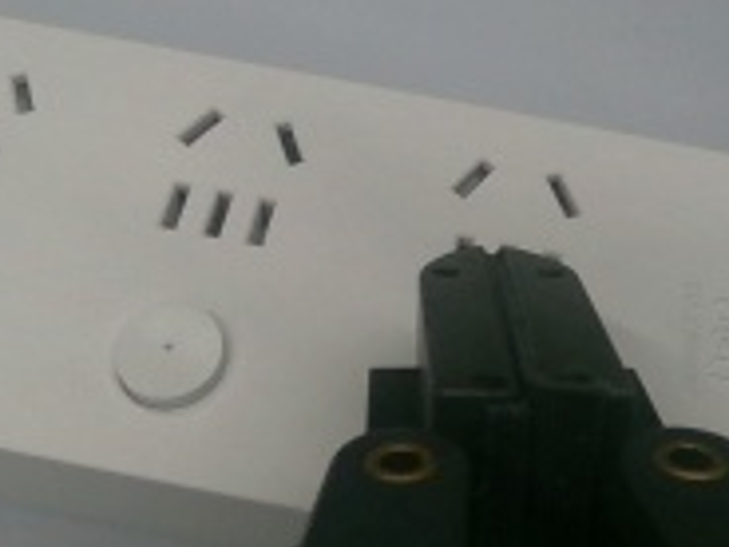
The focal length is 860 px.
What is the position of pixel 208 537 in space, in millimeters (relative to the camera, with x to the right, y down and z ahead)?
(-21, 35, 115)

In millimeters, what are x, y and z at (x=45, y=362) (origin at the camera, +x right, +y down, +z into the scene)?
(-41, 12, 113)

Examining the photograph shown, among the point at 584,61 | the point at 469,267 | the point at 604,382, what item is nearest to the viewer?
the point at 604,382

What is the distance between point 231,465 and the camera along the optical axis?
0.107 m

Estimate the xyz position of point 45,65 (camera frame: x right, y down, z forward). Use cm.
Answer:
(-4.9, -3.2, 13.5)

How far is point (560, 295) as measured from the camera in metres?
0.089

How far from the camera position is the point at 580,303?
87 millimetres

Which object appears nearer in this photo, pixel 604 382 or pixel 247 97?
pixel 604 382

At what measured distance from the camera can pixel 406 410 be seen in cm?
8.5

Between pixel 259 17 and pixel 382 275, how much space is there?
0.089 meters

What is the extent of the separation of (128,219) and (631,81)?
0.371ft

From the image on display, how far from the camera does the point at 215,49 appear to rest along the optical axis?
18.0 centimetres

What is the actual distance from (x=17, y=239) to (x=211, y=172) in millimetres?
28

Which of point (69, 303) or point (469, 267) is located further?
point (69, 303)

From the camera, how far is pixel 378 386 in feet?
0.312

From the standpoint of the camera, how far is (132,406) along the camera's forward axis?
111mm

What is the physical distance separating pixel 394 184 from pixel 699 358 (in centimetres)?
4.9

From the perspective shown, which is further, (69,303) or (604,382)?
(69,303)

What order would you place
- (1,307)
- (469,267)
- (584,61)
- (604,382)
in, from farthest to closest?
(584,61), (1,307), (469,267), (604,382)

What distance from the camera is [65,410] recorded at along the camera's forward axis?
11.0cm

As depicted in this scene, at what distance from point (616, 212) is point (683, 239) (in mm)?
11

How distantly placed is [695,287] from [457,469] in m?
0.066

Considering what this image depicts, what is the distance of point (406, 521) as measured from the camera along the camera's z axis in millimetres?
64
